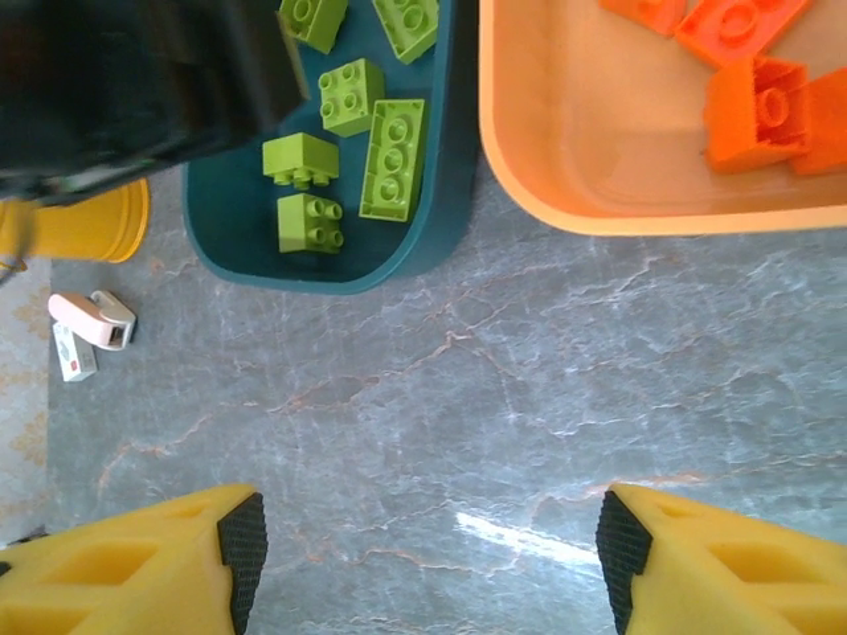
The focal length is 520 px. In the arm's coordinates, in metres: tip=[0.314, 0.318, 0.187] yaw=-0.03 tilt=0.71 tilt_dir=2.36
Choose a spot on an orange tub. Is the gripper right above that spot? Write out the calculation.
Orange tub: pixel (530, 172)
Going straight down, the gripper lands at: (625, 392)
Offset right in the image ≈ -0.027 m
Offset up in the image ≈ 0.092 m
Image right, in the arm's axes = (cos(yaw), sin(yaw)) = (cos(-0.03), sin(-0.03)) = (1.000, -0.030)
Image up, in the arm's axes = (-sin(yaw), cos(yaw)) = (0.030, 1.000)
Move = offset right × image right + offset up × image up = -0.027 × (1.000, -0.030) + 0.092 × (0.030, 1.000) = (-0.024, 0.093) m
New position = tip + move = (0.314, 0.318) + (-0.024, 0.093) = (0.290, 0.411) m
Length of the move = √((-0.024)² + 0.093²) = 0.096 m
Lined up (within 0.02 m)? 0.096 ≥ 0.02, so no
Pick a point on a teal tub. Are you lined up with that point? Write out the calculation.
Teal tub: pixel (397, 265)
Going straight down, the gripper lands at: (625, 392)
Offset right in the image ≈ -0.078 m
Offset up in the image ≈ 0.056 m
Image right, in the arm's axes = (cos(yaw), sin(yaw)) = (cos(-0.03), sin(-0.03)) = (1.000, -0.030)
Image up, in the arm's axes = (-sin(yaw), cos(yaw)) = (0.030, 1.000)
Move = offset right × image right + offset up × image up = -0.078 × (1.000, -0.030) + 0.056 × (0.030, 1.000) = (-0.076, 0.058) m
New position = tip + move = (0.314, 0.318) + (-0.076, 0.058) = (0.238, 0.376) m
Length of the move = √((-0.076)² + 0.058²) = 0.096 m
Lined up (within 0.02 m)? 0.096 ≥ 0.02, so no
